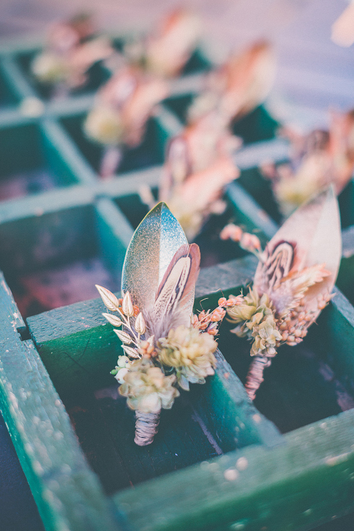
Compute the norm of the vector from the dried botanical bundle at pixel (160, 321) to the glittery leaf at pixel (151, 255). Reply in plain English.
About 29 mm, straight-line.
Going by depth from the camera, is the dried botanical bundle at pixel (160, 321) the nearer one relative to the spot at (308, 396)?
yes
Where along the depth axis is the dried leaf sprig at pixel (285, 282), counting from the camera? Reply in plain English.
Estimated at 259 mm.
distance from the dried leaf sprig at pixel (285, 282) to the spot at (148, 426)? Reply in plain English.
Best guess: 89 mm.
